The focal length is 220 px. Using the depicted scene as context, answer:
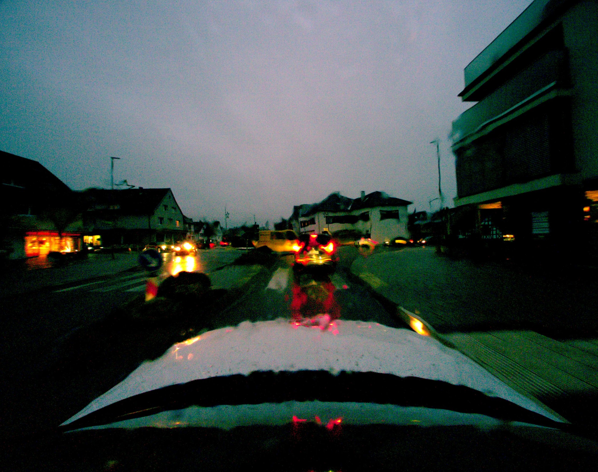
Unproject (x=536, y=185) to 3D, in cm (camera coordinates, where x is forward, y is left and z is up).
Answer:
(872, -908, 189)

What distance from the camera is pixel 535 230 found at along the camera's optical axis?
934 centimetres

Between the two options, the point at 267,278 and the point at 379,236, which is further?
the point at 379,236

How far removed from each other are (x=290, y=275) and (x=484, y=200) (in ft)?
33.8

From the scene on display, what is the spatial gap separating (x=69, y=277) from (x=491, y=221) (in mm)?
19297

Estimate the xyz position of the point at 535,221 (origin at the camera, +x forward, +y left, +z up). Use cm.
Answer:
(931, -966, 55)

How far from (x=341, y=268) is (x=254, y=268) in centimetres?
401

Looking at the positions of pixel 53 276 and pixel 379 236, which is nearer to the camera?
pixel 53 276

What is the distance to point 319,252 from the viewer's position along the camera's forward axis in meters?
9.03

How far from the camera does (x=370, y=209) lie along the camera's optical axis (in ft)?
139

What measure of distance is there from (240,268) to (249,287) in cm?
401

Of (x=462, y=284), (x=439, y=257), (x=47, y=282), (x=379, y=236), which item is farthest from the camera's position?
(x=379, y=236)

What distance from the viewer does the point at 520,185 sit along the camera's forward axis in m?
9.31

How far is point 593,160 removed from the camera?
24.7ft

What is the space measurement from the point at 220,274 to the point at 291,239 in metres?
9.19

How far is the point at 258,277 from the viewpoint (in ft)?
26.6

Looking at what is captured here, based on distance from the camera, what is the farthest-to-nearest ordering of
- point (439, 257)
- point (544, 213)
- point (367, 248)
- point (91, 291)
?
point (367, 248), point (439, 257), point (544, 213), point (91, 291)

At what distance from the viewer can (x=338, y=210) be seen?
161ft

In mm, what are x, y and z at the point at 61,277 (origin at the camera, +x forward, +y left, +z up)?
(9061, 9766, -1695)

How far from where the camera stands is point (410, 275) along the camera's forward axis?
25.3 ft

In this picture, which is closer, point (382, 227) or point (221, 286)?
point (221, 286)

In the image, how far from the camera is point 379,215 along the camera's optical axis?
138 ft

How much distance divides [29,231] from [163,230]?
21048 millimetres
